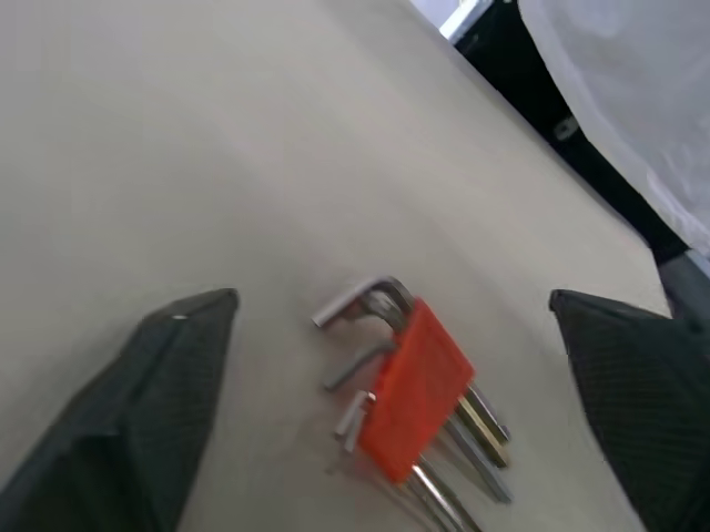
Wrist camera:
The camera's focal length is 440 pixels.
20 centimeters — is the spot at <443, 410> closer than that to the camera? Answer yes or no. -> yes
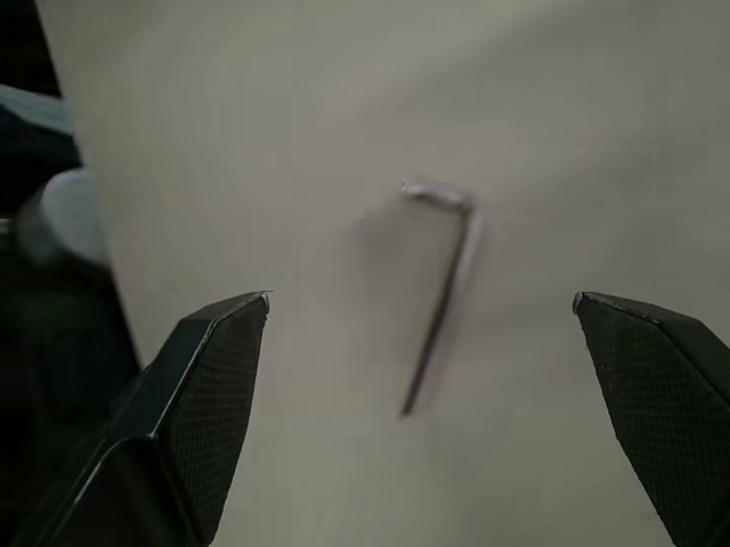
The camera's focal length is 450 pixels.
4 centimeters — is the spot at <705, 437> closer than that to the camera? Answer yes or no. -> no
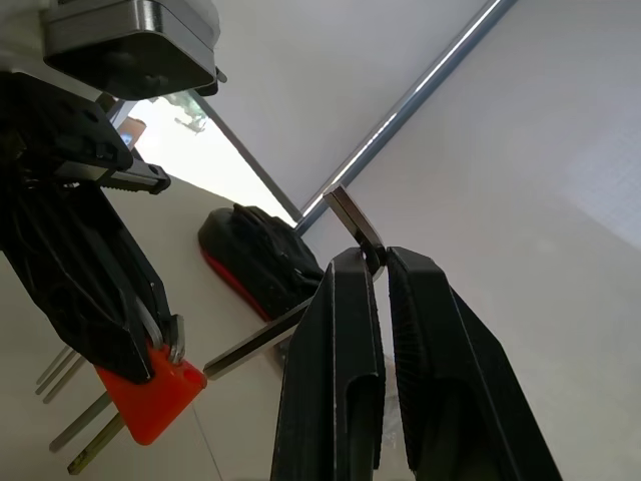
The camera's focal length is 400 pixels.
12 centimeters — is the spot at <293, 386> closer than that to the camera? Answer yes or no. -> yes
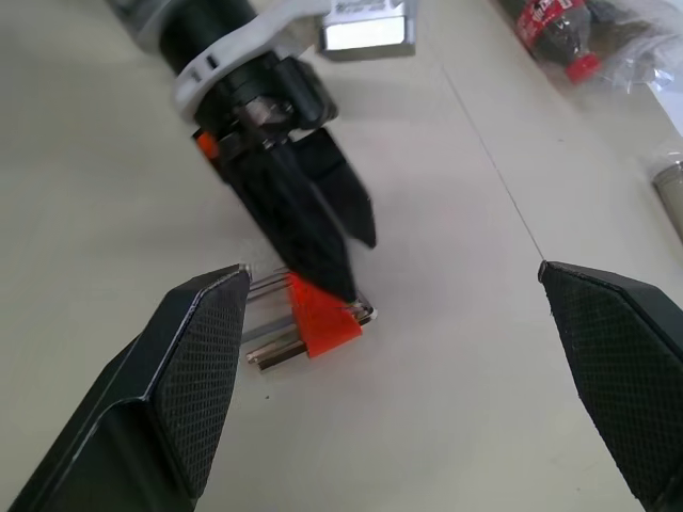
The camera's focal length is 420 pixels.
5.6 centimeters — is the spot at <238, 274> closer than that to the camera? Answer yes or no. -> no
